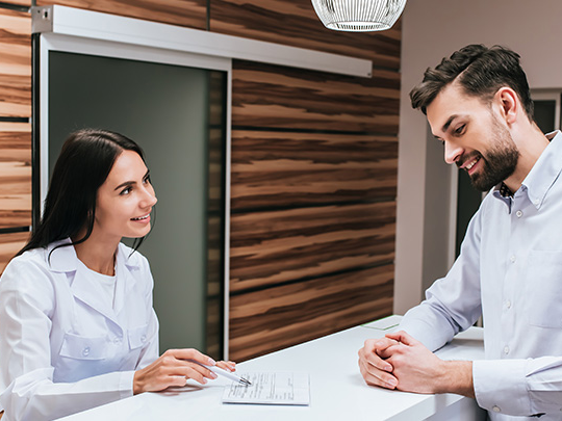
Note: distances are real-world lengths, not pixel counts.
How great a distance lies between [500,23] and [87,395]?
386cm

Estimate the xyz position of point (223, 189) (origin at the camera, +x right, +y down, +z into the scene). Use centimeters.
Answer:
(-32, -12, 384)

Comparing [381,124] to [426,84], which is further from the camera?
[381,124]

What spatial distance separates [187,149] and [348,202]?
4.92 ft

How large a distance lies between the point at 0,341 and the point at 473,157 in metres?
1.37

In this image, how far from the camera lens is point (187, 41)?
345 centimetres

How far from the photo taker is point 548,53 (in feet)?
14.4

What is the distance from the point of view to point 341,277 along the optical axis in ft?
15.7

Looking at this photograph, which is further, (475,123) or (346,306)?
(346,306)

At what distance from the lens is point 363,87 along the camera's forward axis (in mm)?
4759

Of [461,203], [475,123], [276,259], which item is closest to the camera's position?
[475,123]

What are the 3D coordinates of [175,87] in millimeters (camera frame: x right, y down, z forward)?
(-544, -634, 3535)

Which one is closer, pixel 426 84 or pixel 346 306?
pixel 426 84

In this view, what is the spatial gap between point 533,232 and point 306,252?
2807 mm

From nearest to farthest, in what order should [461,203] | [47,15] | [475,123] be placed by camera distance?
[475,123] < [47,15] < [461,203]

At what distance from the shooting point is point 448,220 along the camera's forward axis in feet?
17.0

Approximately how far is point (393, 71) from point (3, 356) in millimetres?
3820

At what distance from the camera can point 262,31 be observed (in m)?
3.98

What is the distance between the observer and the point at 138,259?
2.27m

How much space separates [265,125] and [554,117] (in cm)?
201

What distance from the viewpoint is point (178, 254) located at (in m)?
3.65

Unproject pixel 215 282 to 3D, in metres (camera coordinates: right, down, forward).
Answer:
(-0.37, 0.41, 3.89)

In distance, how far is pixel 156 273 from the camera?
3540 millimetres
